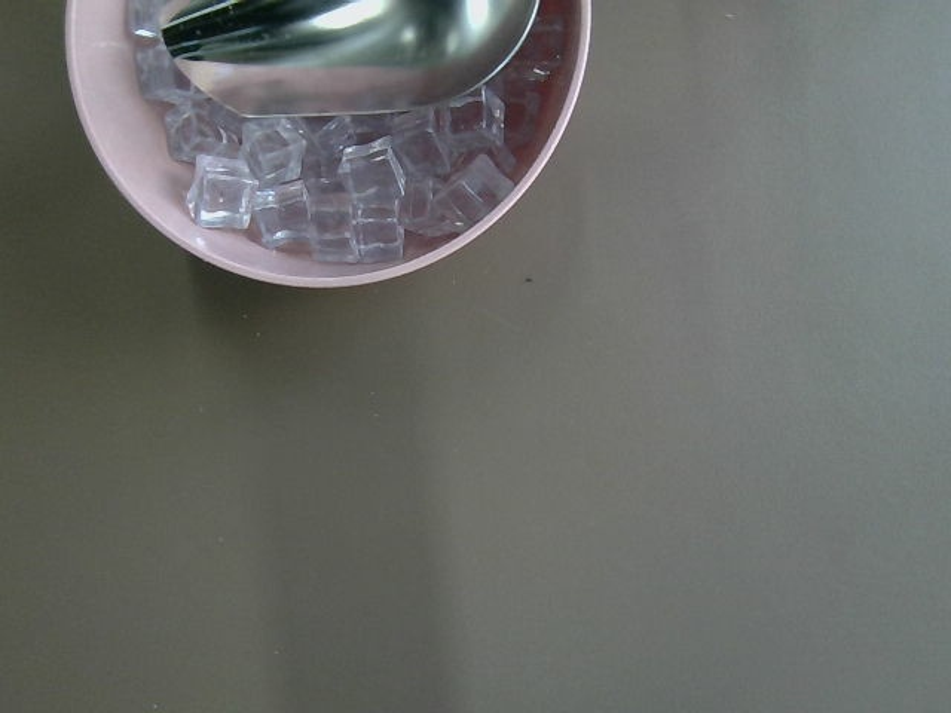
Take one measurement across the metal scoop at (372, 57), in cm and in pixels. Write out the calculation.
Actual size ≈ 13.3 cm
Opposite edges: (174, 57), (510, 57)
Size in the image = 510 − 174 = 336 px
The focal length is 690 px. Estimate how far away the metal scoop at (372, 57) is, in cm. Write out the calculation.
Depth = focal length × actual size ÷ size in the image = 690 × 13.3 ÷ 336 = 27.3 cm
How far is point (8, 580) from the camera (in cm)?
36.5
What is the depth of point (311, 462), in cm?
35.6
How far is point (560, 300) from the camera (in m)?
0.348
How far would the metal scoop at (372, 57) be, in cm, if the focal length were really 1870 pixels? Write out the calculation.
Depth = focal length × actual size ÷ size in the image = 1870 × 13.3 ÷ 336 = 74.0 cm
